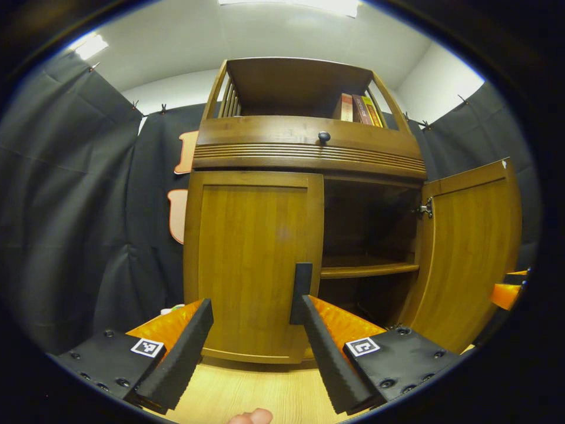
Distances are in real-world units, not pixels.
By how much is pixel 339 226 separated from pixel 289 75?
0.77m

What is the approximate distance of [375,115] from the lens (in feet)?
1.91

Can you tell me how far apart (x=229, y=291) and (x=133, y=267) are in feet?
2.65

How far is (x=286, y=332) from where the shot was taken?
35.3 centimetres

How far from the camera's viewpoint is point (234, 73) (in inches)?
23.34

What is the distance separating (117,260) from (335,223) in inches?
42.19

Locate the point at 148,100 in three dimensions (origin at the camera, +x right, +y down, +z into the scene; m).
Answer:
(-1.099, -1.121, 1.041)

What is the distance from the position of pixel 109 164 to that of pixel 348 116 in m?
1.16

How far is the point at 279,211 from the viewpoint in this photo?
38.5 centimetres

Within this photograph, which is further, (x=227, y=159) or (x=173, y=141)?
(x=173, y=141)

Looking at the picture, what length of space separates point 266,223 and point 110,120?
45.34 inches

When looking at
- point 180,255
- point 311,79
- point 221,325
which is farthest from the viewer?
point 180,255

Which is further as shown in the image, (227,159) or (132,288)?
(132,288)

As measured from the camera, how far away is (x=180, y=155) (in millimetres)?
900

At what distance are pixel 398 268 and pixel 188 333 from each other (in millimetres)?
462

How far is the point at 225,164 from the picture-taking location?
386 millimetres

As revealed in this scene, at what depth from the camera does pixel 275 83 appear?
2.215ft

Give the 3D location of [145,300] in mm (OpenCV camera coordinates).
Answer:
(-763, 580, 750)

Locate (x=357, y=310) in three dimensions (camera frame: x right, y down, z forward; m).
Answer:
(0.320, 0.442, 0.623)

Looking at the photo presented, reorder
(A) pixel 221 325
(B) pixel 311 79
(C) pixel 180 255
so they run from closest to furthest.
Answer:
(A) pixel 221 325 → (B) pixel 311 79 → (C) pixel 180 255

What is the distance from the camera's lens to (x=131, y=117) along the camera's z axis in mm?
802

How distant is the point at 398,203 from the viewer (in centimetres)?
51.7

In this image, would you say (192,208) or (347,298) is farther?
(347,298)
